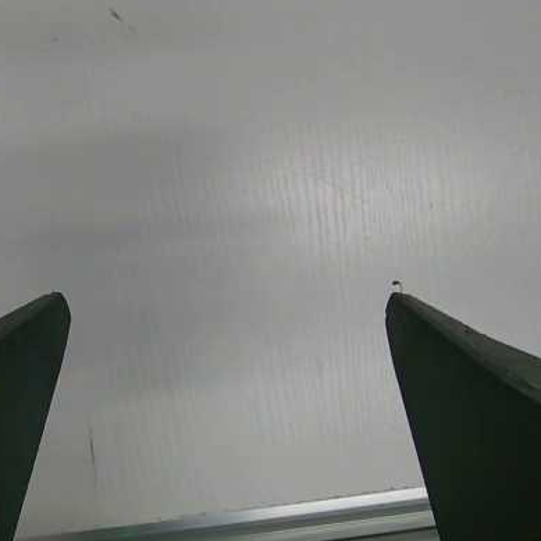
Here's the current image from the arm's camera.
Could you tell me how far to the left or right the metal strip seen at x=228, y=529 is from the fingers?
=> right: 11 mm
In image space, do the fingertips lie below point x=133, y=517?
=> no
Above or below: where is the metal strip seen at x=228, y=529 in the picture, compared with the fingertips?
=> below
